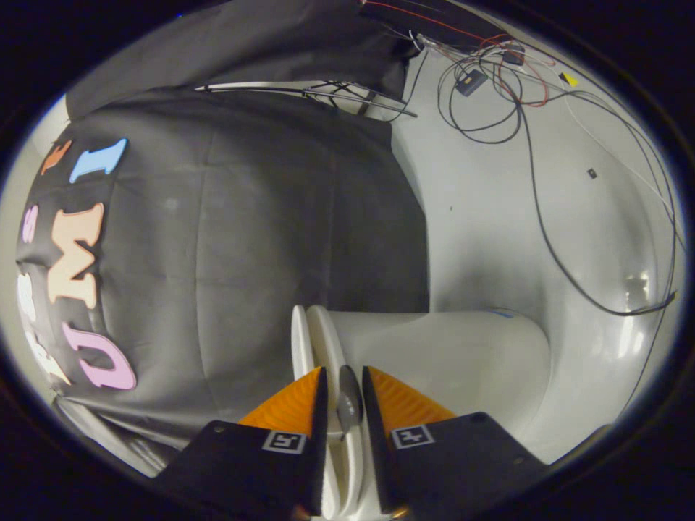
The z-distance from the camera to the black cloth wall @ (x=253, y=239) is 50.5 cm.
The z-distance from the camera to the pale glossy floor @ (x=491, y=217) is 34.3 cm.
The z-distance from the camera to point (x=220, y=193) is 48.6 cm.
The z-distance from the camera to point (x=160, y=185) is 44.5 cm.
The z-distance from the camera to point (x=225, y=110) is 48.1 cm.
The z-distance from the camera to point (x=253, y=270) is 50.4 cm.
Depth-wise, of point (x=241, y=132) and point (x=516, y=261), the nearer is point (x=516, y=261).
